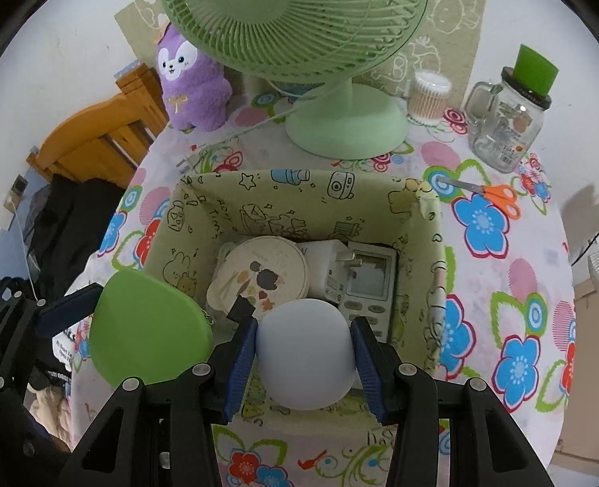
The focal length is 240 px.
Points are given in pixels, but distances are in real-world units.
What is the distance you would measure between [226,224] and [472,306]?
0.256 m

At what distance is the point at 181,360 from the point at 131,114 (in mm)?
560

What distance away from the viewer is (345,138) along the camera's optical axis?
0.926ft

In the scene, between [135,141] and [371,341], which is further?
[135,141]

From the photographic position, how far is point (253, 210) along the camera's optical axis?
0.631ft

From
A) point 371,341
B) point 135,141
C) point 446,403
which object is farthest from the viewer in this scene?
point 135,141

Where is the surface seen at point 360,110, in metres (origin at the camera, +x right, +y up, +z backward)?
(0.081, 0.181, -0.290)

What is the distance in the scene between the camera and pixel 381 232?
0.190 m

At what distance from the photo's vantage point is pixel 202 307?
0.699ft

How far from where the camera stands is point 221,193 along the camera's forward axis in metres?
0.184

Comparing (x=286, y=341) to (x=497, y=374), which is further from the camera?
(x=497, y=374)

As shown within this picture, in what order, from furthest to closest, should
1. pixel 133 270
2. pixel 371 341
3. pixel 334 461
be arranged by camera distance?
pixel 334 461 > pixel 133 270 > pixel 371 341

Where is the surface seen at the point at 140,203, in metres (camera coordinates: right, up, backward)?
(-0.247, 0.066, -0.320)

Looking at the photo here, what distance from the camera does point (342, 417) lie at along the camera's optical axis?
105 mm

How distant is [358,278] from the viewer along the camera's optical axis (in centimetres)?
19.5

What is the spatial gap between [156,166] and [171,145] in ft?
0.160

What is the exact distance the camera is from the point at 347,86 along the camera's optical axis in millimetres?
254

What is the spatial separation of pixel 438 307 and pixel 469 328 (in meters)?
0.125

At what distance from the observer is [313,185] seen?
0.526 feet

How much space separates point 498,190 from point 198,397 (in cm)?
36.2

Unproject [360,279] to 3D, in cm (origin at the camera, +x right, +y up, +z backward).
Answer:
(5.0, -2.9, -19.4)

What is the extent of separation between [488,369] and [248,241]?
25.8 centimetres

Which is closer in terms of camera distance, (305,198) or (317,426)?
(317,426)
